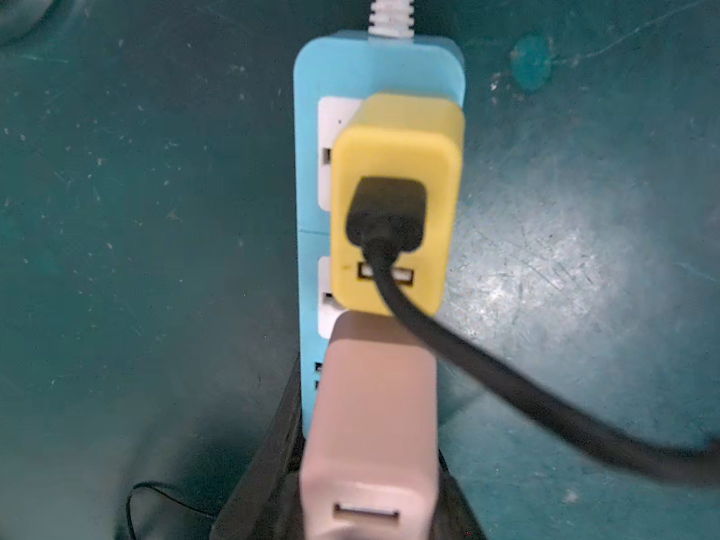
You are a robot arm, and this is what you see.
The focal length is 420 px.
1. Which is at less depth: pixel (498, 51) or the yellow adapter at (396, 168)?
The yellow adapter at (396, 168).
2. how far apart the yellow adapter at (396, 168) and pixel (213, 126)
11.5 centimetres.
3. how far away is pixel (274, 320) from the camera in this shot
20.5 centimetres.
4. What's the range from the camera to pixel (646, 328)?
17.2 centimetres.
